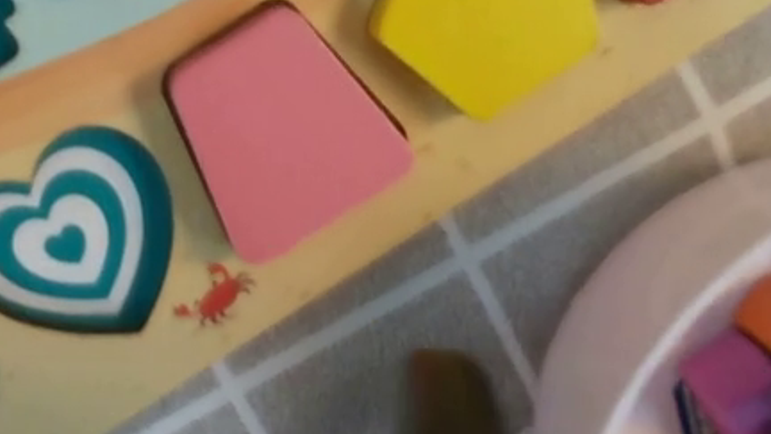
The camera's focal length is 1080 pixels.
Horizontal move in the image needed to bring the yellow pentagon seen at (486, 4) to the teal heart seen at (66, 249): left.
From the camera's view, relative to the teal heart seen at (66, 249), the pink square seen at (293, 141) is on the right.
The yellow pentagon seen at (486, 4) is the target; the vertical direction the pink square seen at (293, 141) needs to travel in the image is up.
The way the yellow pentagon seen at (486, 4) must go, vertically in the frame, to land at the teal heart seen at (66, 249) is down.
